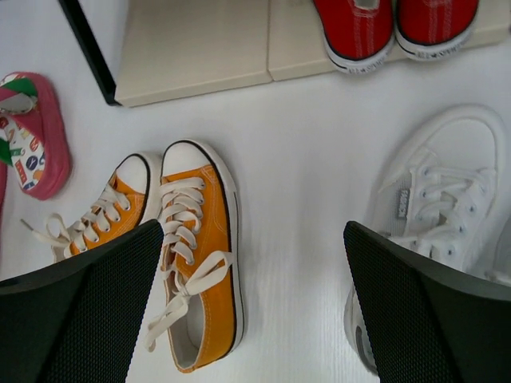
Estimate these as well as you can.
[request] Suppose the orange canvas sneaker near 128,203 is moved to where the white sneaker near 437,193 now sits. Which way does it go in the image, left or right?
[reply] right
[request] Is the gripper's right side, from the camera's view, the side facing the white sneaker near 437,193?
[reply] yes
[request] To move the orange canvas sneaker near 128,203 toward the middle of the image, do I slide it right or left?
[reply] right
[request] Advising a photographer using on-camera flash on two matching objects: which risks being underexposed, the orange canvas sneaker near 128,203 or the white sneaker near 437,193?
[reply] the orange canvas sneaker
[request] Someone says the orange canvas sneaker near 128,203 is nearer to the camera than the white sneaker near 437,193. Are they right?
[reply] no
